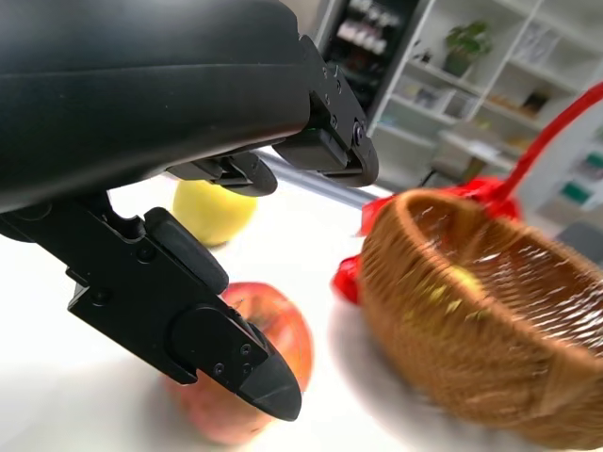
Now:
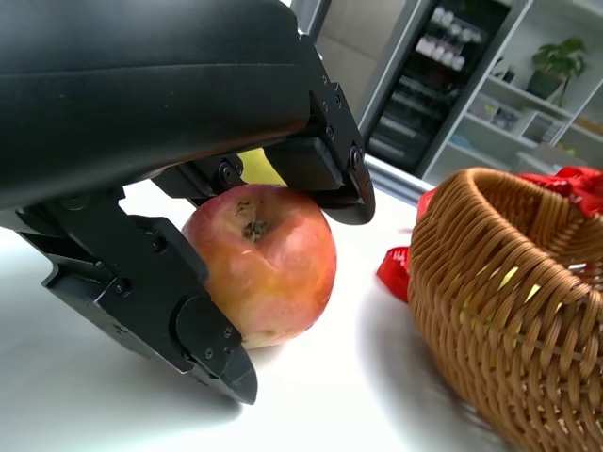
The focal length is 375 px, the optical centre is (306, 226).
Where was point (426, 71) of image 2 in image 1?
[349, 54]
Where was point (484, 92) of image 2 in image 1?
[406, 74]
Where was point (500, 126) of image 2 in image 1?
[422, 105]
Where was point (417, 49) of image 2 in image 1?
[339, 34]
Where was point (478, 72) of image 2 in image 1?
[398, 55]
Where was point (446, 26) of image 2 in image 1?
[365, 11]
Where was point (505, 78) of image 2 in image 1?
[423, 59]
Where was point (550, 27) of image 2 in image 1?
[458, 11]
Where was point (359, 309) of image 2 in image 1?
[323, 321]
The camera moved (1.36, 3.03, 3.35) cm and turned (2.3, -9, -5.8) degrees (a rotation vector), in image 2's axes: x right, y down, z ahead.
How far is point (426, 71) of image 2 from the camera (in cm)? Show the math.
Match in image 1: (349, 54)
Lens distortion: small
With the camera's turn undone = (349, 54) rotated by (-2.3, 9, 5.8) degrees = (426, 75)
Parallax in y = 75 - 71 = 4 px, too small to triangulate
Depth: about 353.2 cm
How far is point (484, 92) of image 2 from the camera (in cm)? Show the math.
Match in image 1: (406, 74)
Lens distortion: small
With the camera's turn undone = (406, 74) rotated by (-2.3, 9, 5.8) degrees = (485, 97)
Parallax in y = 97 - 92 = 5 px, too small to triangulate
Depth: about 347.6 cm
